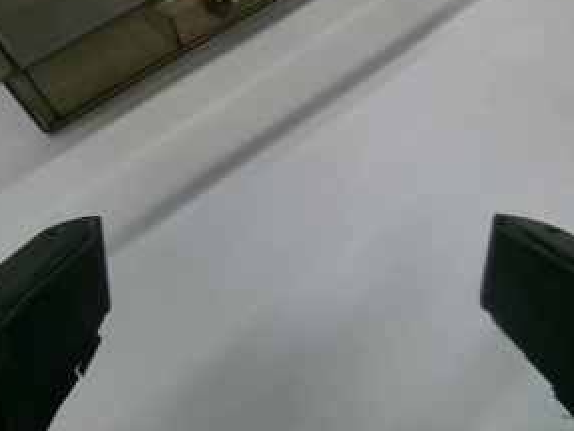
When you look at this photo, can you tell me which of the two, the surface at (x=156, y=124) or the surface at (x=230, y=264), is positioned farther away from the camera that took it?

I'd go with the surface at (x=156, y=124).

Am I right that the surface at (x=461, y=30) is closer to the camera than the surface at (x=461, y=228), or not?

nope

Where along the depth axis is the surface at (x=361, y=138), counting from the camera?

It's about 179mm away.

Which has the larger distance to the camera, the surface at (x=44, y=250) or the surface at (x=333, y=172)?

My answer is the surface at (x=333, y=172).

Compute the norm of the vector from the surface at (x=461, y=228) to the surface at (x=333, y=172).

I'd say 50mm.

